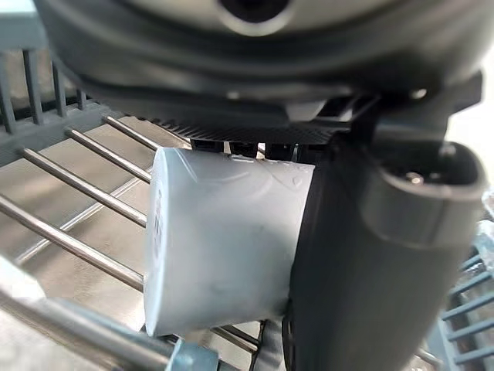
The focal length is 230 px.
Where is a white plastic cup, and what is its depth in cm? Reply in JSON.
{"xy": [225, 247], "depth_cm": 7.7}
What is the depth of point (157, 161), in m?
0.090
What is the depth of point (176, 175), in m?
0.078
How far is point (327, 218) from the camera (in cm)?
6.0
